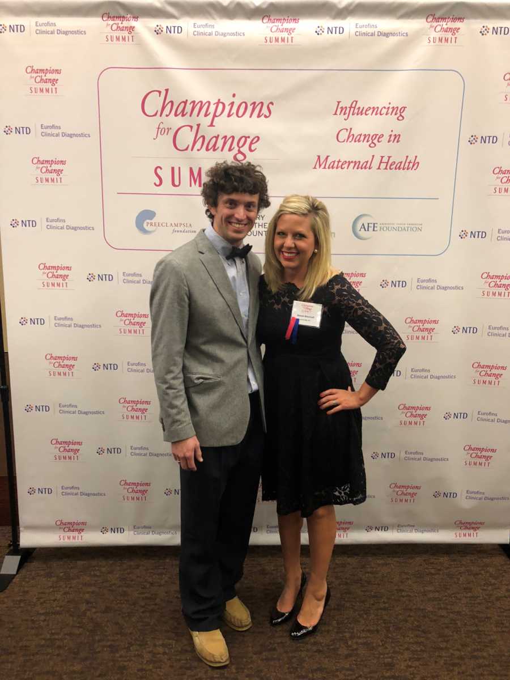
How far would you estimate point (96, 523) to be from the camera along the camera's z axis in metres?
2.53

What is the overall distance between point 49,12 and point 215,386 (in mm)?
1778

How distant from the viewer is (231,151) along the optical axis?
2.22 metres

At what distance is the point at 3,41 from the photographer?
2.13 metres

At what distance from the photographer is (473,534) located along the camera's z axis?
2557 mm

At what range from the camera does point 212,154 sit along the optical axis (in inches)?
87.3

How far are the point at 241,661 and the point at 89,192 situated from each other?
204 centimetres

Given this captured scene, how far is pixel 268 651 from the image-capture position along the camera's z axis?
1907 millimetres

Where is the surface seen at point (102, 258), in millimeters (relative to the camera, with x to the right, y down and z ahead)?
(-707, -379, 2285)

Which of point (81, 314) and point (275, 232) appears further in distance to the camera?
point (81, 314)

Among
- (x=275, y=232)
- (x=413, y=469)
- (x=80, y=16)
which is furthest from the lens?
(x=413, y=469)

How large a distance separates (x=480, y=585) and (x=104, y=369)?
6.74ft

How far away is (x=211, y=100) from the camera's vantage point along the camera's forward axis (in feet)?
7.13

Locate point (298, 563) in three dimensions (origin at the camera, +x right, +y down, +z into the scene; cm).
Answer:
(18, 94, 208)

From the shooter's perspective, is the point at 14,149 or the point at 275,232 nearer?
the point at 275,232

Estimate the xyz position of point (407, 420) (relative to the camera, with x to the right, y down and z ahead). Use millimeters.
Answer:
(756, 399, 2455)

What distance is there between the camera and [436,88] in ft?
7.11

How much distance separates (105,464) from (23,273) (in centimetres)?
100

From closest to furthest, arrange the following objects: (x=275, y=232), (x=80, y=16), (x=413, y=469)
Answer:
(x=275, y=232) → (x=80, y=16) → (x=413, y=469)

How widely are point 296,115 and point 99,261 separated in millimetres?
1108

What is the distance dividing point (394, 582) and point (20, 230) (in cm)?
239

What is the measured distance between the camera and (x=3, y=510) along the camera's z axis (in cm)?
278
